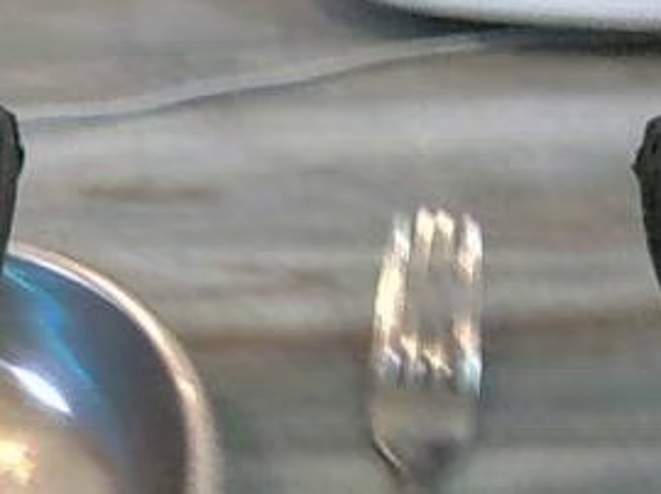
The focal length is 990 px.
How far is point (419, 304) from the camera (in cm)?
25.4
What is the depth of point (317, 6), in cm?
45.0
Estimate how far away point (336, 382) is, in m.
0.23
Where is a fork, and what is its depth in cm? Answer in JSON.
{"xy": [424, 372], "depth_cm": 23.1}
